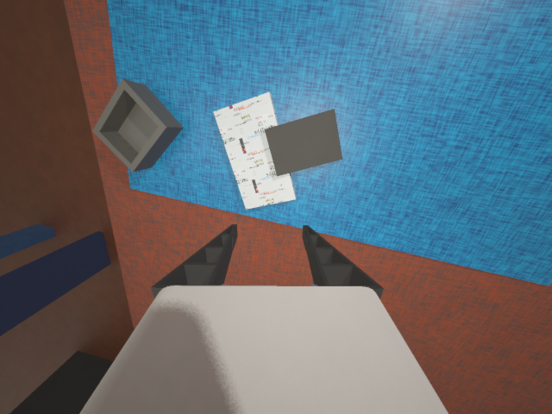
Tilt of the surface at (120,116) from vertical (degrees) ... 0°
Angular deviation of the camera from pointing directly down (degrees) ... 23°
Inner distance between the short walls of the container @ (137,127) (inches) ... 2.8 inches
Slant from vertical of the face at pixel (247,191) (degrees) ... 90°
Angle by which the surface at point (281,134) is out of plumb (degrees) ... 81°
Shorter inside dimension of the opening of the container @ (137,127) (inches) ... 2.1 inches
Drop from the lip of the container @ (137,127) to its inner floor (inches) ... 1.1 inches
